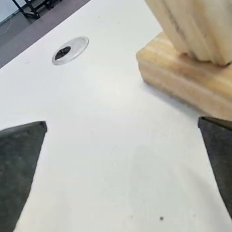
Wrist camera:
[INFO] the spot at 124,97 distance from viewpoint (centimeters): 20.3
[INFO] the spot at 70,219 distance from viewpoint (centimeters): 14.3
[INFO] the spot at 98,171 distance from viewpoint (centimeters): 16.0
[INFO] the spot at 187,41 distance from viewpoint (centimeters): 13.1
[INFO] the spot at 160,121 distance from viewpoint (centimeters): 16.7
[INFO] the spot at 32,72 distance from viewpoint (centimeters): 32.6
